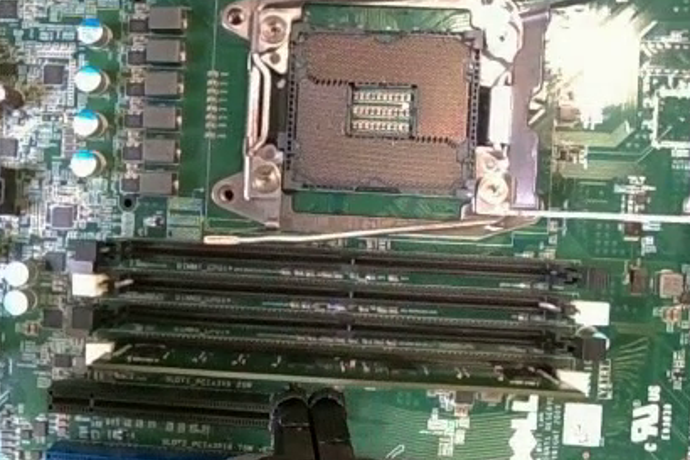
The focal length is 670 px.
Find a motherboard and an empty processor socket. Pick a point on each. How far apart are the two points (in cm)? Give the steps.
Motherboard: pixel (143, 66), depth ≈ 21.2 cm
Empty processor socket: pixel (377, 106), depth ≈ 20.6 cm
Difference in the image plane ≈ 7.5 cm
Depth difference = 21.2 − 20.6 = 0.6 cm
Straight-line distance = √(difference in the image plane² + depth difference²) = √(7.5² + 0.6²) = 7.5 cm
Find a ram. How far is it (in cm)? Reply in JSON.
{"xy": [394, 368], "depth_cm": 20.4}
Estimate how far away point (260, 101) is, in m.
0.21
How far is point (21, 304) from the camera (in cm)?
20.8
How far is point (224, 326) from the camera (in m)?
0.21
